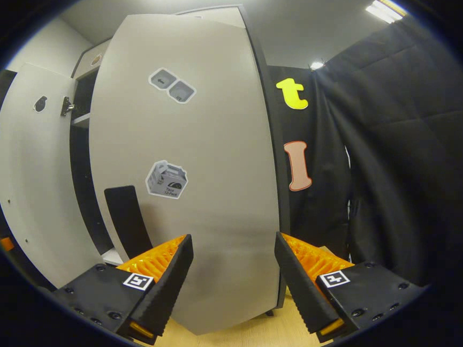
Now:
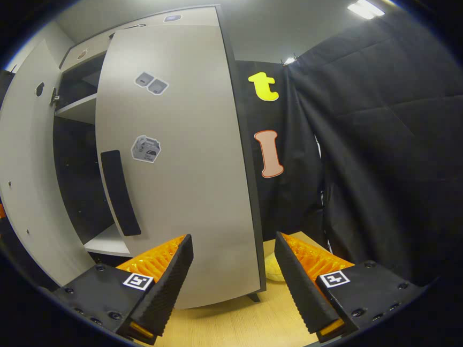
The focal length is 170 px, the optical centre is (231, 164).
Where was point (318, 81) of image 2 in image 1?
[348, 88]
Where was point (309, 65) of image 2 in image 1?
[338, 71]
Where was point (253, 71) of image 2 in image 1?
[281, 77]
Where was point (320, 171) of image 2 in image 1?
[349, 184]
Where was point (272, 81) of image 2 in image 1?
[300, 87]
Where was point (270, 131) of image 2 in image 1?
[299, 142]
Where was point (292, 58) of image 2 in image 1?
[320, 63]
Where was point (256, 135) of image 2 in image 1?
[284, 146]
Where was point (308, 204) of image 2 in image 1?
[335, 218]
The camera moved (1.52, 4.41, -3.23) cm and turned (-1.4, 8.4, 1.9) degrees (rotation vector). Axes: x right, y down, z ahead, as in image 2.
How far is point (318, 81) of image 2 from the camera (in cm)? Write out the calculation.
Same point in image 1: (348, 88)
Lens distortion: too large to triangulate
Estimated depth ≈ 84.6 cm
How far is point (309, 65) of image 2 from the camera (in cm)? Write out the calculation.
Same point in image 1: (338, 71)
Lens distortion: too large to triangulate
Estimated depth ≈ 87.4 cm
